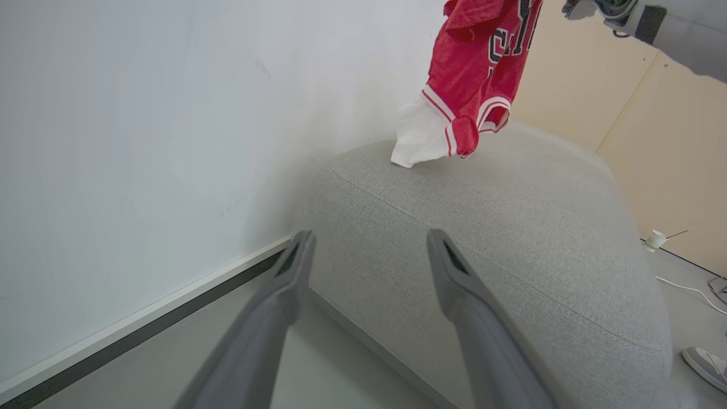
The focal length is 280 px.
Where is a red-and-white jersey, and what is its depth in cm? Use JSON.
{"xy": [474, 63], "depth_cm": 36.9}
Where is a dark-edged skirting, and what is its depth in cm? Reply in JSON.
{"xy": [142, 324], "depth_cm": 44.7}
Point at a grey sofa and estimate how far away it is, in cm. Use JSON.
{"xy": [483, 227], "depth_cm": 37.2}
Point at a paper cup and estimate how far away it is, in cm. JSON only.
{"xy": [656, 240], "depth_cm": 104.5}
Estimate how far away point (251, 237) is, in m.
0.586
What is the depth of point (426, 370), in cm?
41.5
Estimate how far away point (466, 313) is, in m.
0.074
